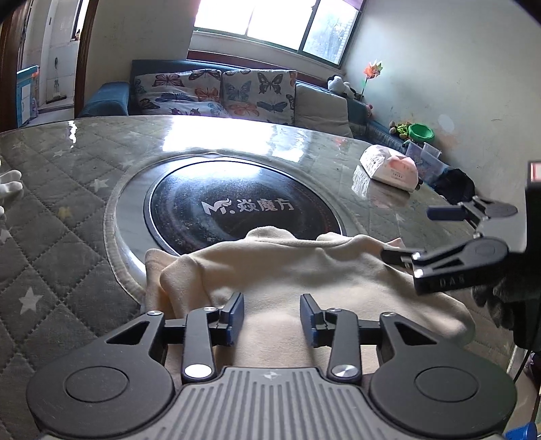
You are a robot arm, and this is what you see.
Along the camera's viewing axis, the sofa located at (109, 99) is eighty-five centimetres out.
Pixel (396, 80) appears at a camera distance of two hundred eleven centimetres.
Measured from the camera, the tabletop located at (67, 189) is twenty-two centimetres away.
As the crow flies, the sofa located at (109, 99) to the cream garment located at (304, 270) is one hundred twenty-two centimetres.
Depth-wise, of the cream garment located at (304, 270) and pixel (215, 315), the nearer is pixel (215, 315).
Looking at pixel (328, 240) and pixel (400, 180), the camera sits closer to pixel (328, 240).
The distance from the camera to pixel (72, 222) is nineteen centimetres.
From the lens, pixel (349, 38) is about two hundred forty-one centimetres away.
